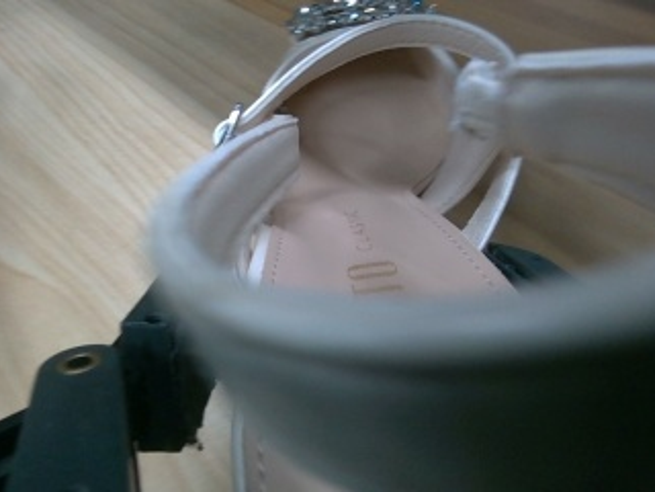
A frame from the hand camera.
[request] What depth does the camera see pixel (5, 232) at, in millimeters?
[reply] 168 mm.
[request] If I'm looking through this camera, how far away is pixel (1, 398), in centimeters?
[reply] 12.8 cm.
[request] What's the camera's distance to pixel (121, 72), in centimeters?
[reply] 23.4 cm.
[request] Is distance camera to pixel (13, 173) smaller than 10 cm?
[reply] No.
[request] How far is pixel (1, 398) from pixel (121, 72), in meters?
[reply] 0.174 m.
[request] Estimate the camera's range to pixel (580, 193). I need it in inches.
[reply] 6.6 in.
